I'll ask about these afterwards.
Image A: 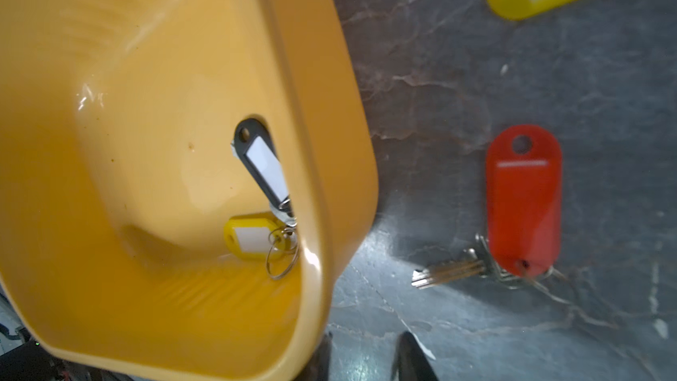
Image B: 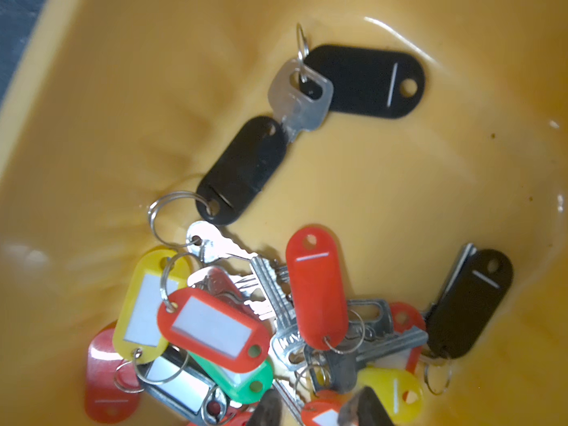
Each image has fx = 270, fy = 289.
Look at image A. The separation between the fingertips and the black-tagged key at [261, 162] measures 3.2in.
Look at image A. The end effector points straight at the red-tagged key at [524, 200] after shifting 2.1in to the right and 1.7in up.
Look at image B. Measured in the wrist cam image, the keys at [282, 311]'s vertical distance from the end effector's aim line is 0.3in up.
